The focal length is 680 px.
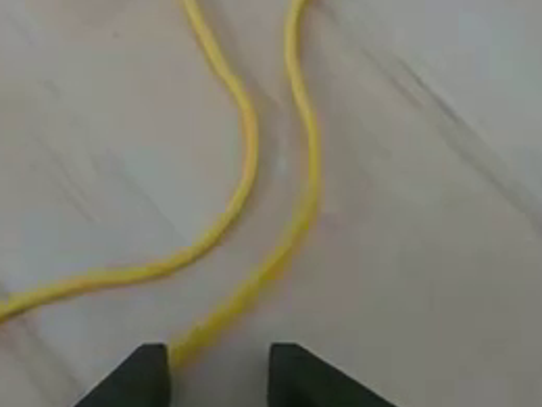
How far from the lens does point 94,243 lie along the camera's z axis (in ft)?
0.366

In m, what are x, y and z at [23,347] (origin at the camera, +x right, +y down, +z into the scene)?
(-0.040, 0.023, 0.103)

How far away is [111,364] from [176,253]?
0.84 inches

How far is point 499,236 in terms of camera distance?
12.3cm

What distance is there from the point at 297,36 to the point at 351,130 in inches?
0.83

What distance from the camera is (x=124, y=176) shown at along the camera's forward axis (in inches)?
4.59

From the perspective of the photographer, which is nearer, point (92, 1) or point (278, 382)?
point (278, 382)

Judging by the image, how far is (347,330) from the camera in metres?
0.113

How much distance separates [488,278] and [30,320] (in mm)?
77

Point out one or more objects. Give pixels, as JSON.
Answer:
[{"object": "thin yellow-tan rubber band", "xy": [251, 134]}]

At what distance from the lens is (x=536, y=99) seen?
0.135 metres

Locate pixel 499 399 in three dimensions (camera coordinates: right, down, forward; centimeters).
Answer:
(3.6, 3.2, 11.3)

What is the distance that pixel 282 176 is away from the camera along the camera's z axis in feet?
0.398

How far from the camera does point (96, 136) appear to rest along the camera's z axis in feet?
0.388

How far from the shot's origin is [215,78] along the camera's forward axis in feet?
0.414

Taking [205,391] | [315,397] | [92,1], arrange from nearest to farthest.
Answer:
[315,397], [205,391], [92,1]

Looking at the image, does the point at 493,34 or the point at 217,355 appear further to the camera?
the point at 493,34

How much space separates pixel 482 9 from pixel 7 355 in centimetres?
10.9
